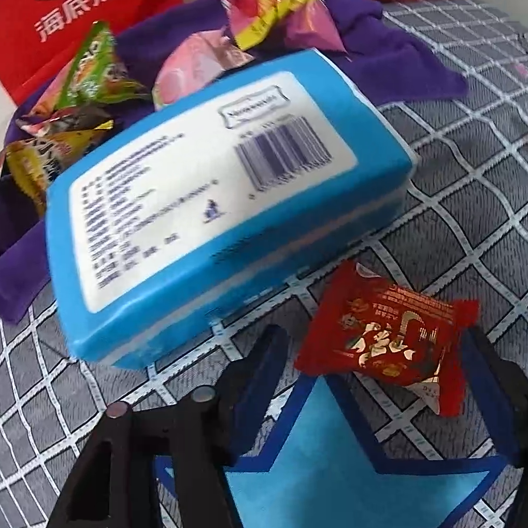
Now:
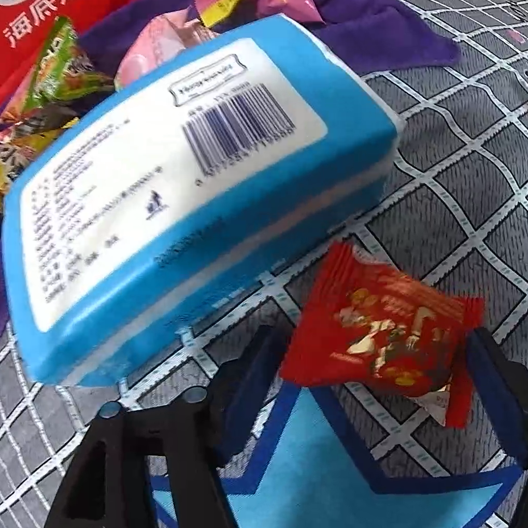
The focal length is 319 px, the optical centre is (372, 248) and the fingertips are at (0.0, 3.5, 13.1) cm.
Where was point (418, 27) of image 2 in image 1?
[432, 63]
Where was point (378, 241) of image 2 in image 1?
[390, 254]
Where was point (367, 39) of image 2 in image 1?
[385, 72]
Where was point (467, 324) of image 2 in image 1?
[459, 329]
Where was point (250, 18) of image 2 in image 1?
[281, 44]
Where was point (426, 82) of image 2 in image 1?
[436, 114]
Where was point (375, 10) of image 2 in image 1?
[394, 45]
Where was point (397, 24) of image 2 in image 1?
[413, 61]
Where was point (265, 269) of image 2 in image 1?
[293, 272]
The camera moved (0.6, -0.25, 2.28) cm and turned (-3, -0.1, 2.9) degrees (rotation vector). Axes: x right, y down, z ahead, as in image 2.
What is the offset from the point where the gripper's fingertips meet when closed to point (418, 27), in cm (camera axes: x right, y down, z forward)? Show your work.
In image 1: (432, 63)
Lens distortion: too large to triangulate
Depth ≈ 16.7 cm
Right of the camera ≈ 3.0 cm
Down from the camera ≈ -14.2 cm
From the fingertips = (right, down, depth) - fingertips = (3.0, -14.2, 16.7) - (0.0, 3.5, 13.1) = (3.0, -17.7, 3.6) cm
Is that point where the fingertips would close? no
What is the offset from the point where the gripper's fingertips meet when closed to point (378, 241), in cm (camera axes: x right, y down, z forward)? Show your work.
In image 1: (390, 254)
Lens distortion: small
With the camera's turn undone = (390, 254) rotated by (3, 0.1, -2.9) degrees = (390, 236)
Disparity in x = 390 - 378 = 12 px
Pixels from centre = 390 - 372 = 18 px
Depth = (focal length * move right - pixels from centre * move ahead) / disparity = (319 * 0.6 - 18 * 2.28) / 12 = (191.4 - 41.04) / 12 = 150.36 / 12 = 12.5 cm
Right of the camera = (x - centre x) * depth / focal length = (378 - 372) * 12.5 / 319 = 0.2 cm
Down from the camera = (y - centre y) * depth / focal length = (241 - 248) * 12.5 / 319 = -0.3 cm
From the fingertips = (right, down, depth) - fingertips = (0.2, -0.3, 12.5) - (0.0, 3.5, 13.1) = (0.2, -3.8, -0.6) cm
Is that point where the fingertips would close? no
